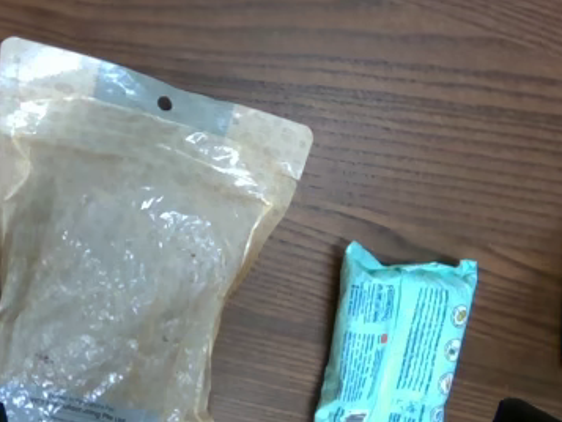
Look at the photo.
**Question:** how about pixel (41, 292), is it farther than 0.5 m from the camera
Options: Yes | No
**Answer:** No

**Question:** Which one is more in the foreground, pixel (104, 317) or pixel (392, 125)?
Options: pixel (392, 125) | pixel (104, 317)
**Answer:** pixel (104, 317)

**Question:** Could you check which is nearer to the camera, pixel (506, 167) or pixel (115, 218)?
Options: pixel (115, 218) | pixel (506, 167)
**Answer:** pixel (115, 218)

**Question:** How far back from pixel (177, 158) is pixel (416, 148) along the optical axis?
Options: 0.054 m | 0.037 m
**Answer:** 0.054 m

